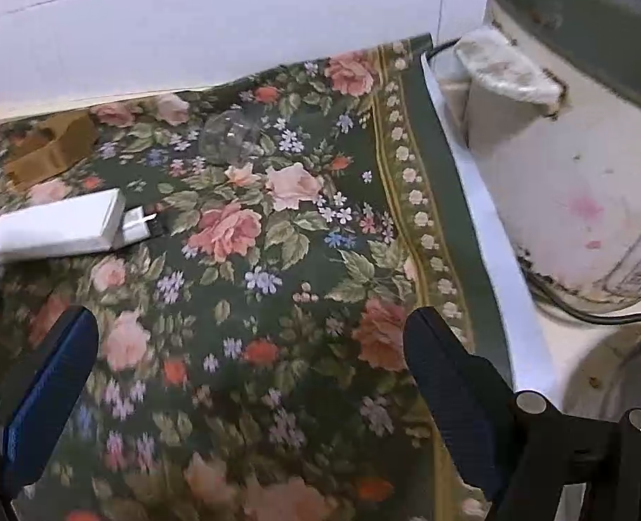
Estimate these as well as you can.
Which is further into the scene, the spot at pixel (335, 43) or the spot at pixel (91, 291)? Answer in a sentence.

Measured from the camera, the farther of the spot at pixel (335, 43) and the spot at pixel (91, 291) is the spot at pixel (335, 43).

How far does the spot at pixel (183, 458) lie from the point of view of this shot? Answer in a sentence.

The spot at pixel (183, 458) lies at roughly 25.3 centimeters from the camera.

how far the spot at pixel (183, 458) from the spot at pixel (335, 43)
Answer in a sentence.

The spot at pixel (335, 43) lies at a distance from the spot at pixel (183, 458) of about 38.3 centimeters.

